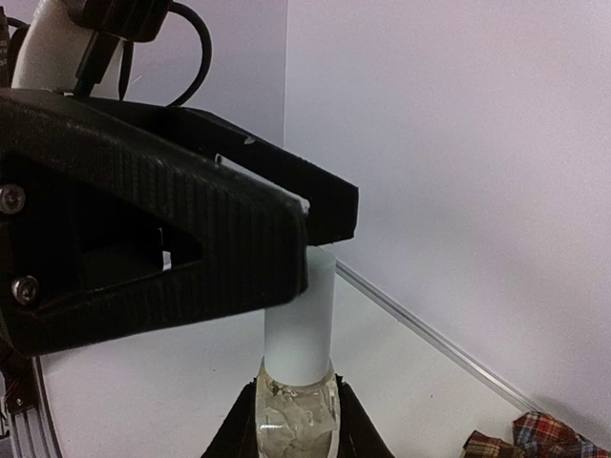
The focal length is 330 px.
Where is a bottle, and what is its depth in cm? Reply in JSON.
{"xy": [298, 395], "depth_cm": 7.4}
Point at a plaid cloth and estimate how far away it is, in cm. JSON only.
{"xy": [539, 436], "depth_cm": 36.9}
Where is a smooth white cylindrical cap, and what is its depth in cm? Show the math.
Position in the image: (298, 326)
Edge pixels: (265, 314), (331, 318)
Size in the image = √((331 − 265)² + (318 − 314)²) = 66 px
Actual size ≈ 1.6 cm
Depth = focal length × actual size / size in the image = 330 × 1.6 / 66 = 8.0 cm
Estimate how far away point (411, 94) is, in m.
0.537
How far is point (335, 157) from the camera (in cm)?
75.0
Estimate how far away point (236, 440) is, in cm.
6.4
